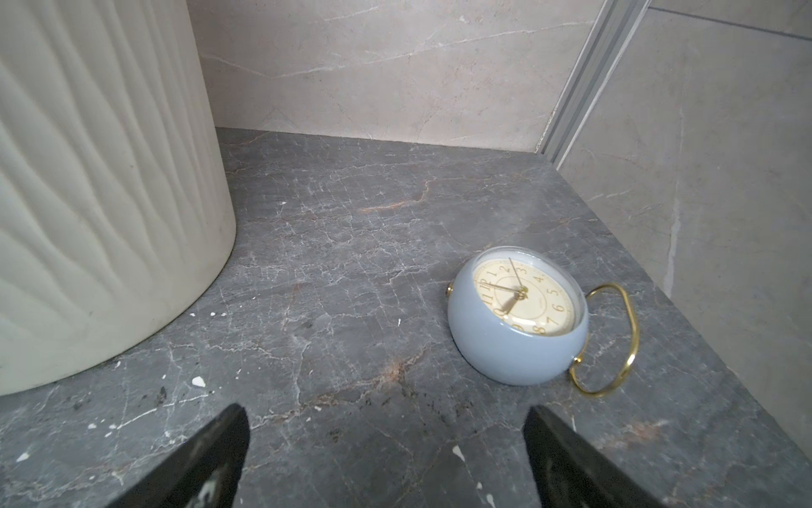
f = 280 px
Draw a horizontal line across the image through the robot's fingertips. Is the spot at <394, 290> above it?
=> yes
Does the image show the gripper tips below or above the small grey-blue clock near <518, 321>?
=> below
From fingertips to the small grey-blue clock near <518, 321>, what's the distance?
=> 110 millimeters
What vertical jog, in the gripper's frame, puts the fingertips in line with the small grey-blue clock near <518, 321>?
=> down 23 millimeters
